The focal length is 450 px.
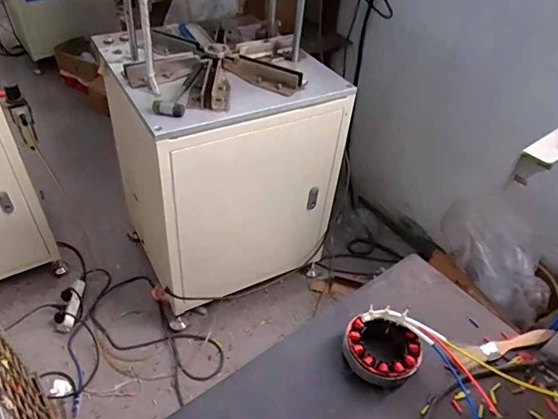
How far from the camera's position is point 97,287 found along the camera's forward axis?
5.037 feet

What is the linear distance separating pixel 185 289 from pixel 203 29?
2.573 feet

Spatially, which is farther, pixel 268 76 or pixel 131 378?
pixel 131 378

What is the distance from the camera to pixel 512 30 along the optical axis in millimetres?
1595

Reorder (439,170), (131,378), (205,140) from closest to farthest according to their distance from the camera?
(205,140) < (131,378) < (439,170)

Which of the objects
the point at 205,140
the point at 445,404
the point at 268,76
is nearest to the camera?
the point at 445,404

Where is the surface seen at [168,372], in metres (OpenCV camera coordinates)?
(-0.337, 0.499, 1.366)

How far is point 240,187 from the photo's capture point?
1238 mm

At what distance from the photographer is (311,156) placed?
1256mm

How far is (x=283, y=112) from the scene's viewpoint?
43.46 inches

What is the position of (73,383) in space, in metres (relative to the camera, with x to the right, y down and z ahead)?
(-0.616, 0.522, 1.316)

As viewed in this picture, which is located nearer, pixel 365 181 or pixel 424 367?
pixel 424 367

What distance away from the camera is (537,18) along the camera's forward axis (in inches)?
61.32

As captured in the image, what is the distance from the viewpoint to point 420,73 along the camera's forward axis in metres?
1.728

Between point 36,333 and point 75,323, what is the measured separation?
12.9 centimetres

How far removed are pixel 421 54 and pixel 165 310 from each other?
4.170ft

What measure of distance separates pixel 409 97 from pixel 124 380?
1.416 metres

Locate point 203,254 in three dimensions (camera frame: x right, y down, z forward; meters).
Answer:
(-0.224, 0.133, 1.328)

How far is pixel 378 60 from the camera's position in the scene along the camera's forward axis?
1.703m

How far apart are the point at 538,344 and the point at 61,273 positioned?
1501mm

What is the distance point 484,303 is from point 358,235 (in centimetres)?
59.3

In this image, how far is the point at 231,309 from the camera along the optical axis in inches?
58.62
